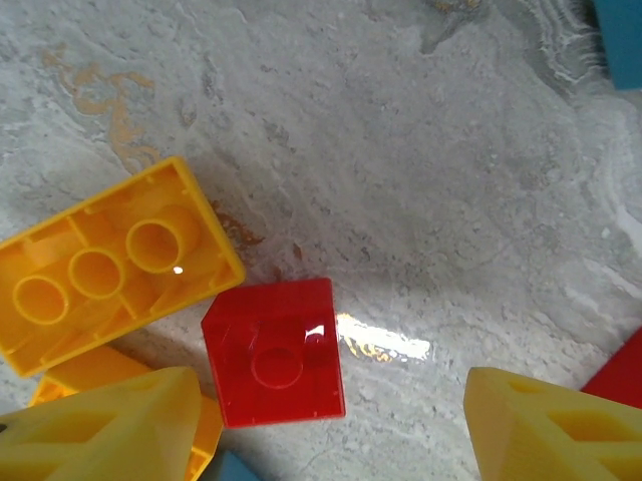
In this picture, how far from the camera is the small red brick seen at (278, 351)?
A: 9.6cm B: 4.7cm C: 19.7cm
A
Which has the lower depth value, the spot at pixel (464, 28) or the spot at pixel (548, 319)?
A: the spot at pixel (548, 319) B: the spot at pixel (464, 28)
B
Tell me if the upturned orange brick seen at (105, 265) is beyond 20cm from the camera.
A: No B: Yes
A
